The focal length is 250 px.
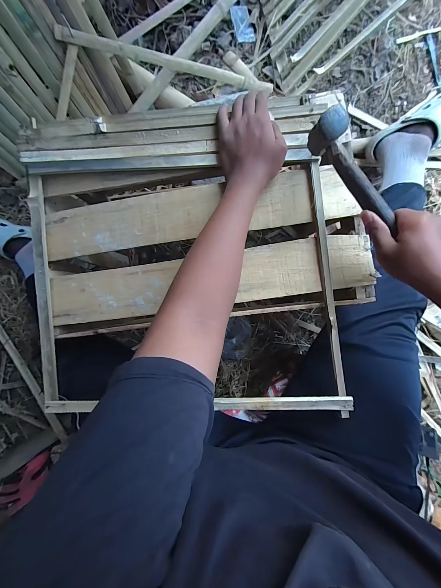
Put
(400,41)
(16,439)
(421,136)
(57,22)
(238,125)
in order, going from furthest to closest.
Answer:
1. (16,439)
2. (400,41)
3. (421,136)
4. (57,22)
5. (238,125)

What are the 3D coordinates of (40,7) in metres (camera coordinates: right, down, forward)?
(-0.378, -0.602, 0.517)

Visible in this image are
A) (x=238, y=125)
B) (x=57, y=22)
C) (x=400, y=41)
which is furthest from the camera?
(x=400, y=41)

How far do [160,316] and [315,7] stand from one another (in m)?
0.860

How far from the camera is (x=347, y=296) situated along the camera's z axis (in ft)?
1.367

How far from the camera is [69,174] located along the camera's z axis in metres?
0.446

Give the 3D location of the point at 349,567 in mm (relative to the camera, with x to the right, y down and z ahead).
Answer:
(91, 193, 174)

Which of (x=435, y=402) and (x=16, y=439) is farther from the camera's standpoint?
(x=16, y=439)

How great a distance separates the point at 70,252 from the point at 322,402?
0.514 m

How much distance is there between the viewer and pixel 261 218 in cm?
42.8

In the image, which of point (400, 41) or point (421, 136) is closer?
point (421, 136)

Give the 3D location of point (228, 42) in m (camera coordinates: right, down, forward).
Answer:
(0.024, -0.752, 0.736)

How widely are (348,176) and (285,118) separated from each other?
0.158 meters

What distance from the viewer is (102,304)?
44.7cm

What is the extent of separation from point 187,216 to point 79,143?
8.87 inches

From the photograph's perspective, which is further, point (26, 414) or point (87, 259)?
point (26, 414)

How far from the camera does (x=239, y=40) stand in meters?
0.739

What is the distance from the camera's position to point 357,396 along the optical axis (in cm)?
44.0

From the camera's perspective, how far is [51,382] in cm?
44.0

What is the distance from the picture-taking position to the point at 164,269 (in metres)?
0.453

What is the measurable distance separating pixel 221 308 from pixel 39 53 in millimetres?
756

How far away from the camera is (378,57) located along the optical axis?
71.3cm

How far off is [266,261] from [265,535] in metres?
0.340
